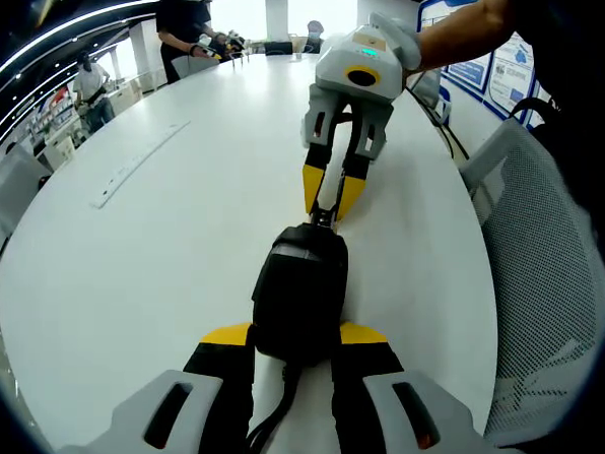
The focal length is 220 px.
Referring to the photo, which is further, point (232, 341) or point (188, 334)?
point (188, 334)

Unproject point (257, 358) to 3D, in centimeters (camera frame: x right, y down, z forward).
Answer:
(-3.6, 10.4, 14.5)

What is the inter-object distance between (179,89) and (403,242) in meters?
1.028

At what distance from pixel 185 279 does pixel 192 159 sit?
218mm

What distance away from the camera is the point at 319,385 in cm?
13.4

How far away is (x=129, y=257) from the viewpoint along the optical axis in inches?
7.69

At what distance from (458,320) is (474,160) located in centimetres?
28.5

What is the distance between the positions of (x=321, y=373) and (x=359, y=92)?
24.2 cm

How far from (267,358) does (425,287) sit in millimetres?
164

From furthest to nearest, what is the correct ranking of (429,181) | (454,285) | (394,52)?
(429,181) → (454,285) → (394,52)

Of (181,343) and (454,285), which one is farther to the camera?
(454,285)

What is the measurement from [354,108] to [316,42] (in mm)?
2172

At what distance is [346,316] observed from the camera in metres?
0.173

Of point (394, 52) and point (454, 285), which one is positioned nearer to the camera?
point (394, 52)

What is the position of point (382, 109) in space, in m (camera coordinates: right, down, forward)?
(0.081, -0.119, 0.184)

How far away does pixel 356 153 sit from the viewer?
0.642ft

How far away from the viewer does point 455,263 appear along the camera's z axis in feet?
0.668

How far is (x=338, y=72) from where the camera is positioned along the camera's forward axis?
137 mm

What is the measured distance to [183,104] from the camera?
0.530m

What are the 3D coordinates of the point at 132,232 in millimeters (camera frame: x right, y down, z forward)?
(-225, 7, 219)

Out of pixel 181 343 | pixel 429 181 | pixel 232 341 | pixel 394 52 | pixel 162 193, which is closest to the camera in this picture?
pixel 232 341

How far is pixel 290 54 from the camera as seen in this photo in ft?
4.301

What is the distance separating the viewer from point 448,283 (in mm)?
189
